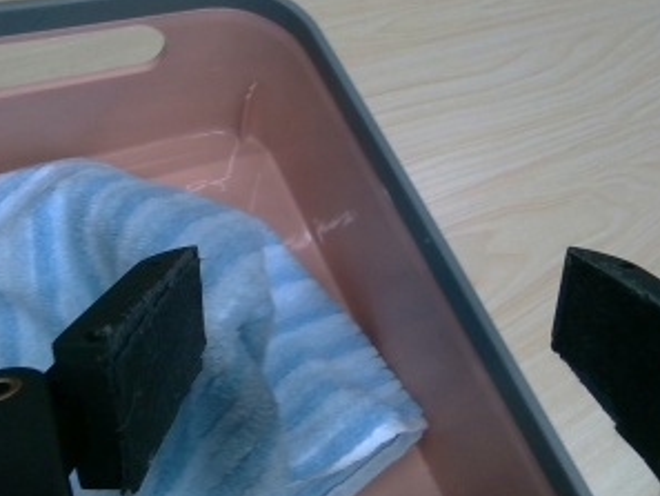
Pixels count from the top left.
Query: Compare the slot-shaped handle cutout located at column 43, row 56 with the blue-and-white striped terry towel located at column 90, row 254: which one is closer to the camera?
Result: The blue-and-white striped terry towel
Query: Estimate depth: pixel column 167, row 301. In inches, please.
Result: About 3.1 in
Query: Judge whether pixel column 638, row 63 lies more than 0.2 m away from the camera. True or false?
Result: True
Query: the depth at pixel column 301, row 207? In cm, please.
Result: About 26.0 cm
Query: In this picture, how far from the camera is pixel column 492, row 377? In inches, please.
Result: About 6.4 in
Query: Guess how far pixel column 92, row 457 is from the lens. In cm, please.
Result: About 6.7 cm
